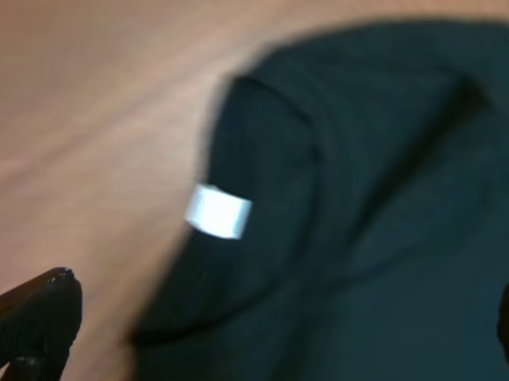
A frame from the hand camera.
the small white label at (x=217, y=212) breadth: 3.7 cm
